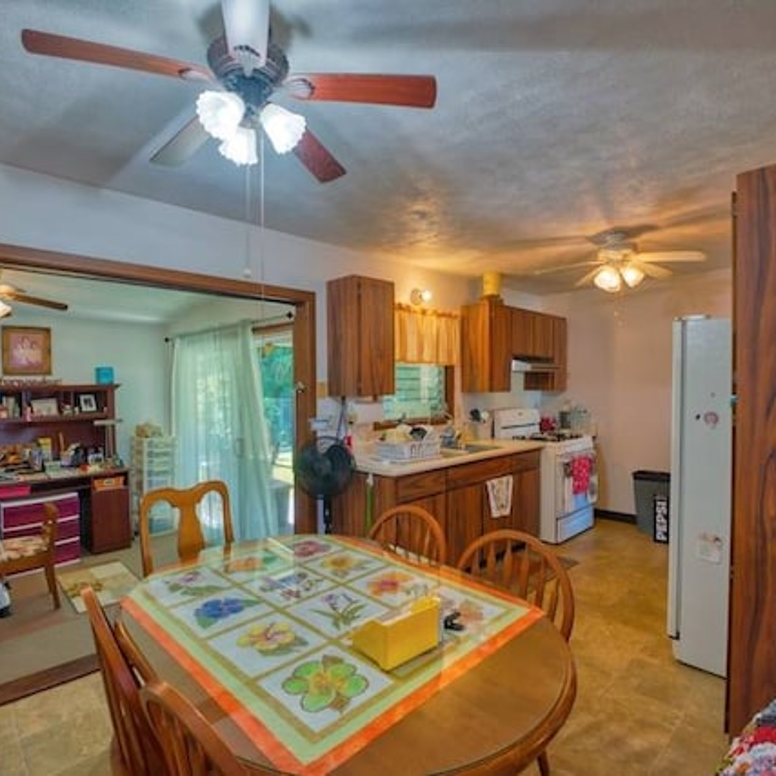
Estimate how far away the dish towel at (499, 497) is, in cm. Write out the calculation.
Edges: (499, 477), (499, 518)
Actual size ≈ 32.2 cm
Size in pixels = 518 - 477 = 41 px
Focal length ≈ 480 px
Distance = focal length * actual size / size in pixels = 480 * 32.2 / 41 = 377.0 cm
